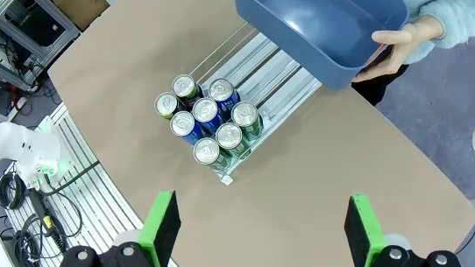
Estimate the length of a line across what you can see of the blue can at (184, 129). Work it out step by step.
Physical size ≈ 4.6 cm
Edge pixels: (177, 135), (195, 121)
Size in the image = sqrt((195 - 177)^2 + (135 - 121)^2) = 23 px
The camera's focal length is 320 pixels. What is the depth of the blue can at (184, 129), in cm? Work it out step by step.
Distance from the camera = focal length * physical size / size in the image = 320 * 4.6 / 23 = 64.0 cm
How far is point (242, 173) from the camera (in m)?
0.721
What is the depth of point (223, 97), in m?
0.628
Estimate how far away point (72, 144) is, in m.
0.942
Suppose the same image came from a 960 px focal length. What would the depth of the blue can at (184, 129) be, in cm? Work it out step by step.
Distance from the camera = focal length * physical size / size in the image = 960 * 4.6 / 23 = 192.0 cm
